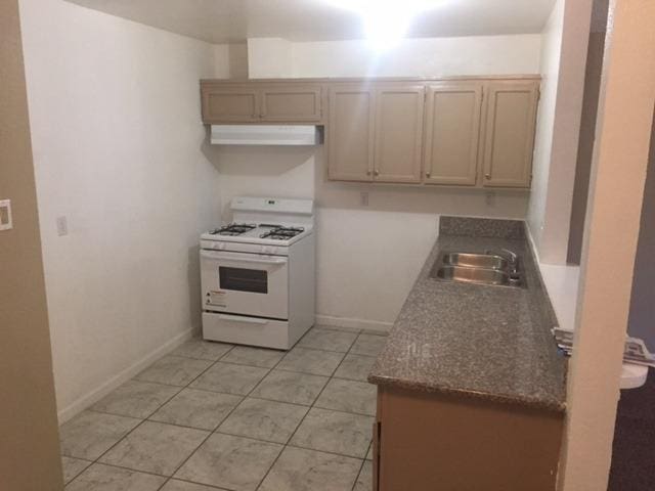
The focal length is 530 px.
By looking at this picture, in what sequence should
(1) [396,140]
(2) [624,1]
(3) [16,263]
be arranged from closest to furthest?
(2) [624,1] < (3) [16,263] < (1) [396,140]

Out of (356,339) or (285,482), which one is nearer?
(285,482)

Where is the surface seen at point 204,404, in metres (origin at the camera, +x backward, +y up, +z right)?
(-3.31, -0.99, -0.77)

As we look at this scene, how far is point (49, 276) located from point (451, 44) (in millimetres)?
3111

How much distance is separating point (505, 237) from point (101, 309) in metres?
2.87

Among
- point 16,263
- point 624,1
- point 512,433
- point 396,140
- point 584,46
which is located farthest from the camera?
point 396,140

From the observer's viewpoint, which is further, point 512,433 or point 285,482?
point 285,482

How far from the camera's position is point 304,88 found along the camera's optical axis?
396 cm

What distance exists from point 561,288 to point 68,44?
286cm

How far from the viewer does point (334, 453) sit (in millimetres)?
2805

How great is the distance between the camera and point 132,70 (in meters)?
3.49

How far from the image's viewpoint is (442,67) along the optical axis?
13.0ft

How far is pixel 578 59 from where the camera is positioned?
8.05 ft

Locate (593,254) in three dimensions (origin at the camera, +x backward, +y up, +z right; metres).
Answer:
(-1.29, -0.02, 0.64)

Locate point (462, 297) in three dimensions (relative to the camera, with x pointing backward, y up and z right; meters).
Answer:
(-2.55, -0.25, 0.64)

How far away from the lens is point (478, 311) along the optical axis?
7.72 ft

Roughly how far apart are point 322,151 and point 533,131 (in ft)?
5.36

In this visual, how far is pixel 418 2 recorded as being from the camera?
2834mm

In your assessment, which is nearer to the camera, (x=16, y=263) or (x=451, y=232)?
(x=16, y=263)

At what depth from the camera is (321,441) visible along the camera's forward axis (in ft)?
9.56

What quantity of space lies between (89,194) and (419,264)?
2496mm

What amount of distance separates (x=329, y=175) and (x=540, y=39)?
69.4 inches

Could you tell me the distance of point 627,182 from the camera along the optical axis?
4.04ft
